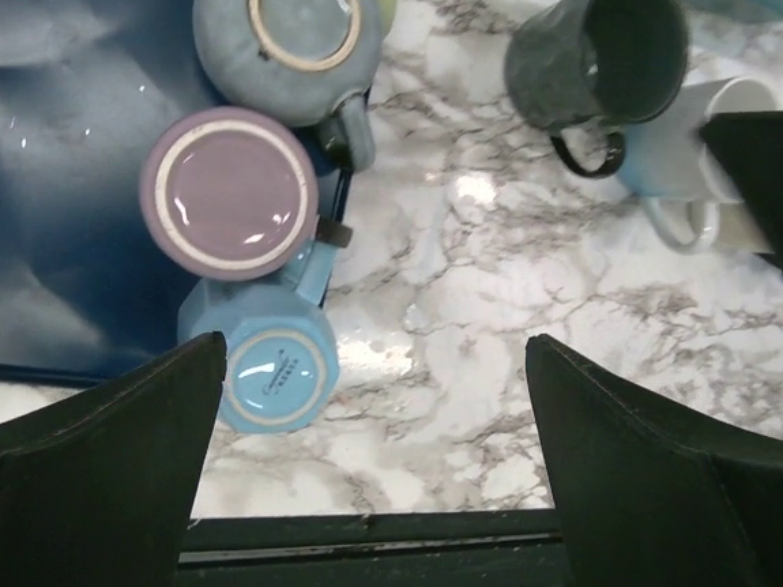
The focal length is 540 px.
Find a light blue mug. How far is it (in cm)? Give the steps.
Position in the image: (282, 361)
Edges: (257, 280), (259, 433)
Span in pixels = √((259 − 257)² + (433 − 280)²) = 153 px
Actual span ≈ 7.5 cm
Distance = focal length × actual span / span in pixels = 540 × 7.5 / 153 = 26.5 cm
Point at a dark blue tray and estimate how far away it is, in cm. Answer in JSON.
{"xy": [83, 66], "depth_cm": 29.1}
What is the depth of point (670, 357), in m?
0.510
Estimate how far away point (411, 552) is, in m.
0.439
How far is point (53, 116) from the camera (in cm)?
29.0
